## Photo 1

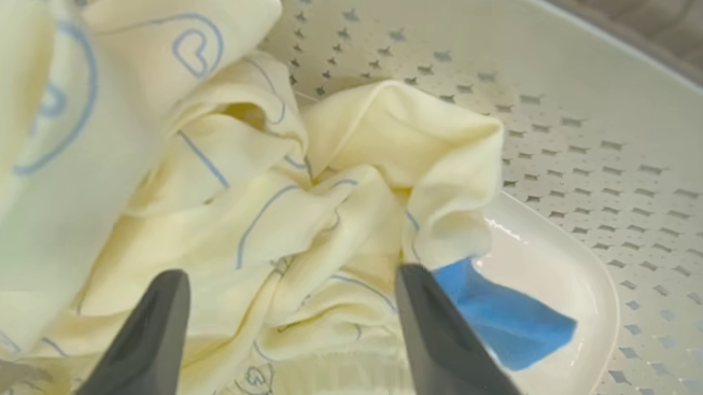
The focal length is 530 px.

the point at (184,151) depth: 14 cm
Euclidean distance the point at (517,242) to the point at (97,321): 19 cm
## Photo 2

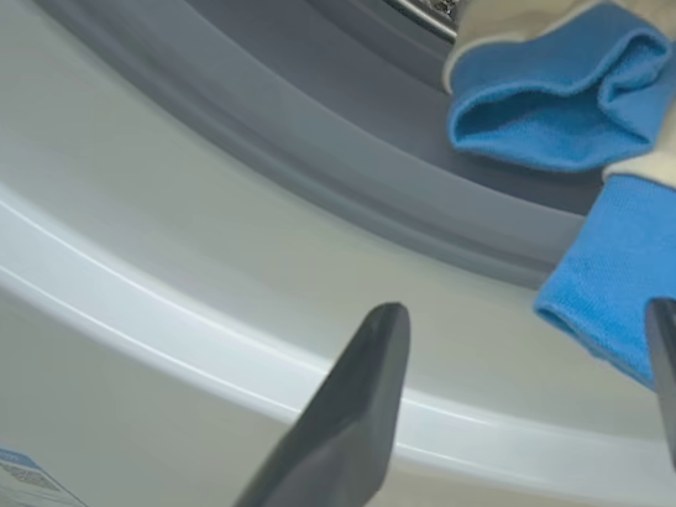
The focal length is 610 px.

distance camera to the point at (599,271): 13 cm
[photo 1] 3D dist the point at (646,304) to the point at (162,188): 23 cm
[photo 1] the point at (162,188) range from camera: 14 cm
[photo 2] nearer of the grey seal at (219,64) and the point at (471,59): The grey seal at (219,64)
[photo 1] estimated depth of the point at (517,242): 27 cm
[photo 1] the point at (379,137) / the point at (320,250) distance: 5 cm
